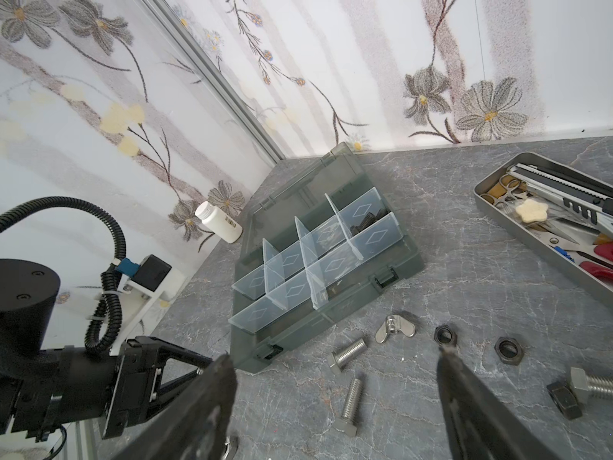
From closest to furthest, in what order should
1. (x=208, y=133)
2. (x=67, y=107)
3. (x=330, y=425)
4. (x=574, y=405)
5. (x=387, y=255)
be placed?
(x=574, y=405) → (x=330, y=425) → (x=387, y=255) → (x=67, y=107) → (x=208, y=133)

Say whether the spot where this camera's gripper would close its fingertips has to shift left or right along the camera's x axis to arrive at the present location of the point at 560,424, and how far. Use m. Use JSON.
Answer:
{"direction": "right", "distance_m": 0.193}

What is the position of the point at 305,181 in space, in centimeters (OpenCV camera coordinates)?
(0.2, -11.2, 63.6)

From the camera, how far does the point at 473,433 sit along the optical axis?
6.9 cm

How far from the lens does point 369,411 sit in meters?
0.282

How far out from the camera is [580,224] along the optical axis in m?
0.245

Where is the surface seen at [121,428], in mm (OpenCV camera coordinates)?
(-155, 157, 245)

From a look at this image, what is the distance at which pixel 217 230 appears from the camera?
651 mm

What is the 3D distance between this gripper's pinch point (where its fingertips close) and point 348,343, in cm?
26.8

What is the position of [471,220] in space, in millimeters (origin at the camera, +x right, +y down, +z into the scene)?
(224, -12, 330)

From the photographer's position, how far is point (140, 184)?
2.123 ft

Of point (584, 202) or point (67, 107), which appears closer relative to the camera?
point (584, 202)

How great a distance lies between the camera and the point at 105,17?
56.7 cm

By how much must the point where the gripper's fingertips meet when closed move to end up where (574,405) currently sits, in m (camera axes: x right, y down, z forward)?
(0.193, 0.078, 0.083)

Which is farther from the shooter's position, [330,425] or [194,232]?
[194,232]

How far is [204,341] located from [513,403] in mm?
485

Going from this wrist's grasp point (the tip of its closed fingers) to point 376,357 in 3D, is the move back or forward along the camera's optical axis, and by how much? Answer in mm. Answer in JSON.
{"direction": "forward", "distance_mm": 214}

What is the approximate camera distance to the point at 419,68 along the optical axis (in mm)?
398

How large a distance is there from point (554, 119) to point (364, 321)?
38.5 cm

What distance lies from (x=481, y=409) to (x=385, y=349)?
10.39 inches

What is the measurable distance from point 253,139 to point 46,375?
672 mm

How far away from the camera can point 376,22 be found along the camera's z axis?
386mm

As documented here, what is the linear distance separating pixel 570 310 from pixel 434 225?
0.170 metres

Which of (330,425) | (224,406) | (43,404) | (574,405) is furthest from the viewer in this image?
(330,425)

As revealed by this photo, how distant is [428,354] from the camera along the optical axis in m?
0.276

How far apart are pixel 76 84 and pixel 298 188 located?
47.5cm
